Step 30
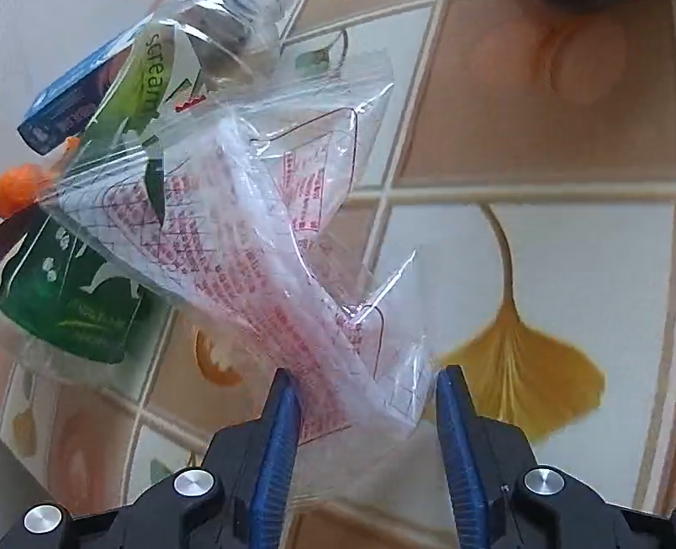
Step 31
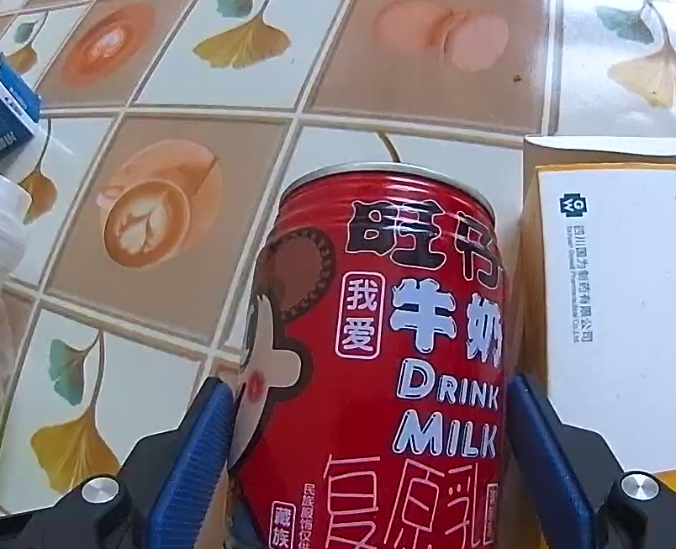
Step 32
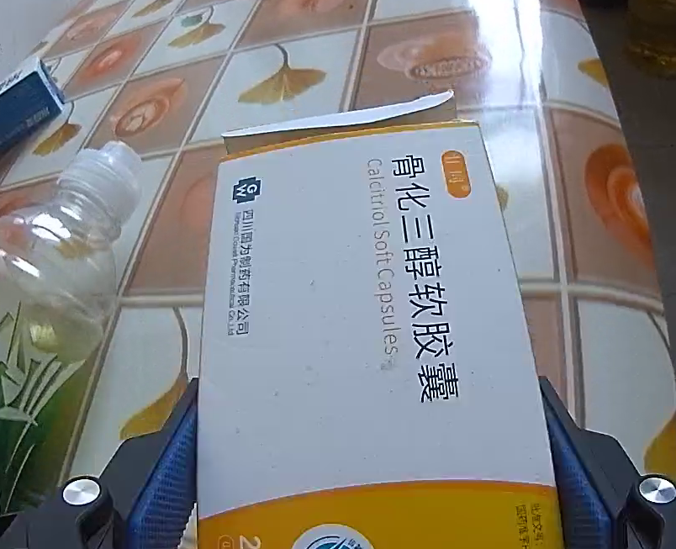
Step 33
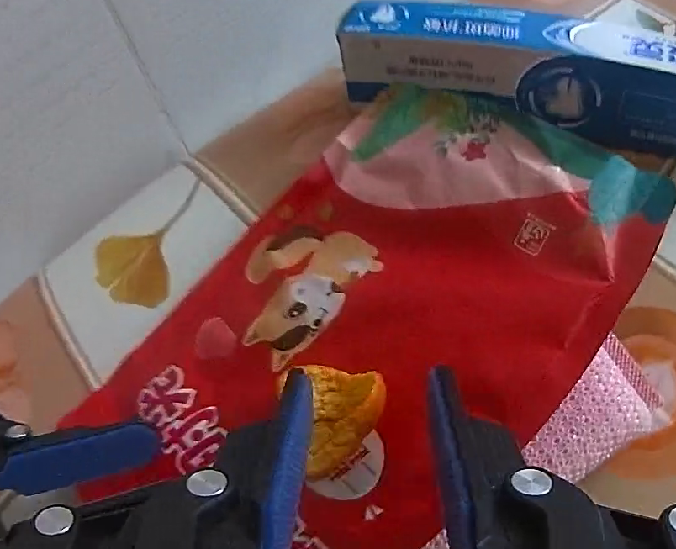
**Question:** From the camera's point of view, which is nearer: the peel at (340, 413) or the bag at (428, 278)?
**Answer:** peel

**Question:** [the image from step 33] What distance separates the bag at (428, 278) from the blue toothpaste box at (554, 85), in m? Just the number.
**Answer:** 0.108

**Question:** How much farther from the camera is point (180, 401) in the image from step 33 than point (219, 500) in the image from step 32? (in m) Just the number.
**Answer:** 0.080

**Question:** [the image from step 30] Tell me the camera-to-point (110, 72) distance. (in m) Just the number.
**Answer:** 0.310

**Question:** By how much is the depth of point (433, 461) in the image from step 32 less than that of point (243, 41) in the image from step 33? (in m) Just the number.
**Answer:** 0.175

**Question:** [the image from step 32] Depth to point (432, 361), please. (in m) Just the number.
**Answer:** 0.097

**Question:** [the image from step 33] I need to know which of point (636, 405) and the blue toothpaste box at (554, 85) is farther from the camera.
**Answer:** blue toothpaste box at (554, 85)

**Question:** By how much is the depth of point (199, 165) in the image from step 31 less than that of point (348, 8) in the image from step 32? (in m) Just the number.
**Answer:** 0.111

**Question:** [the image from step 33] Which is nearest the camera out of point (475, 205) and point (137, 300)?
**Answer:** point (475, 205)

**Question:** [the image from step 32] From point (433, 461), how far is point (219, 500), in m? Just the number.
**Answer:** 0.041

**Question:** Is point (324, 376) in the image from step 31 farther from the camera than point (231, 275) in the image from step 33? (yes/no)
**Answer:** no

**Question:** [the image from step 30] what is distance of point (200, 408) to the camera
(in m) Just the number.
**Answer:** 0.186

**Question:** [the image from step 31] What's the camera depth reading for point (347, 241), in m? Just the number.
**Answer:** 0.110

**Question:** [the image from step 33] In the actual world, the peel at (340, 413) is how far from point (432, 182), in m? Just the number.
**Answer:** 0.085

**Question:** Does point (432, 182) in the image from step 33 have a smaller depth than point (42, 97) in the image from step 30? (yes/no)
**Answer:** yes

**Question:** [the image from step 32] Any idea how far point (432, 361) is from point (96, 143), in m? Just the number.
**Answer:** 0.306

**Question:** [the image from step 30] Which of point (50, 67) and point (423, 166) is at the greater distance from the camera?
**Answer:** point (50, 67)

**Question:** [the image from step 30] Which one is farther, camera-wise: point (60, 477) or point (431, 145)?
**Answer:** point (60, 477)

